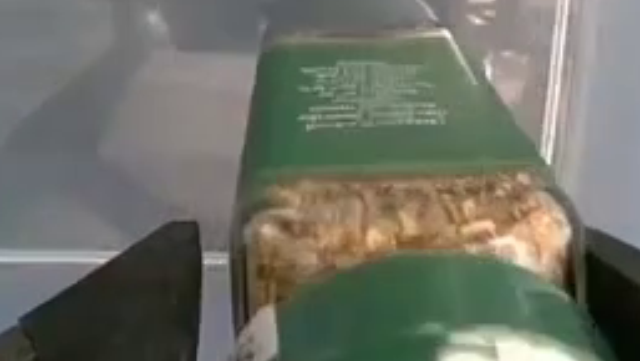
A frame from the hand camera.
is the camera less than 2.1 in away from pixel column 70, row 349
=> No
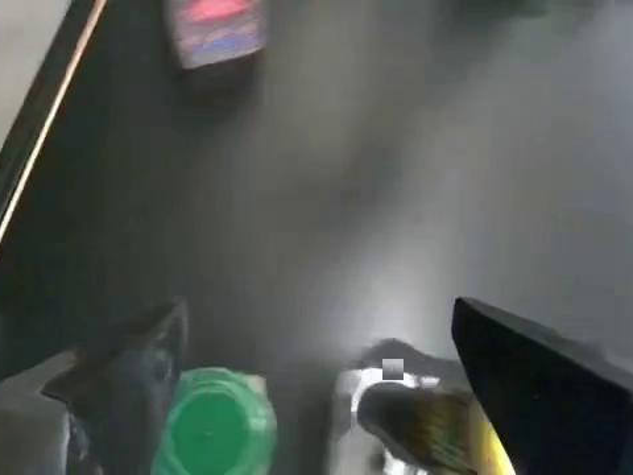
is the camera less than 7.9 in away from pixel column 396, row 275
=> No
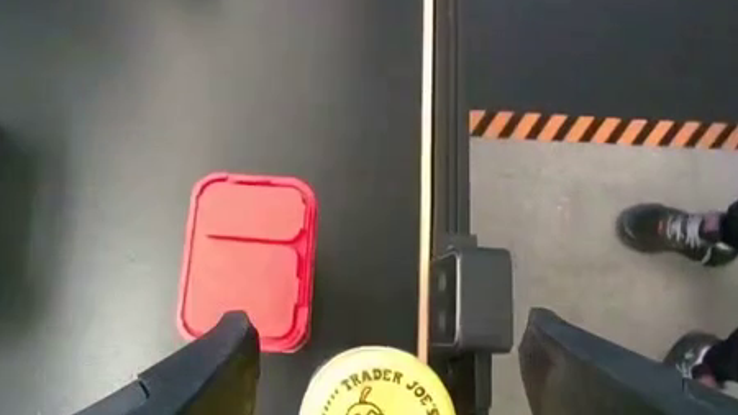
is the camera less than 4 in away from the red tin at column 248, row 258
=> No
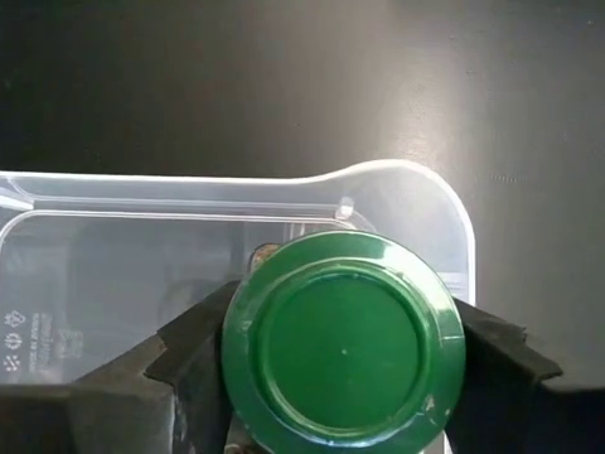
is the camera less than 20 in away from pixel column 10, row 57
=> Yes
